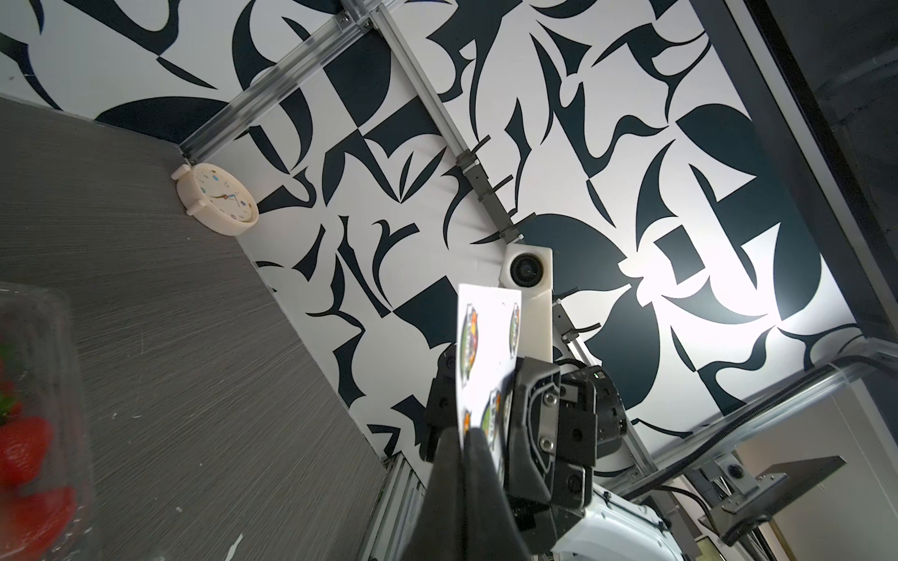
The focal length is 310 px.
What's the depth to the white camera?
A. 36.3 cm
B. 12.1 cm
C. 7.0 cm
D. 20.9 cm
D
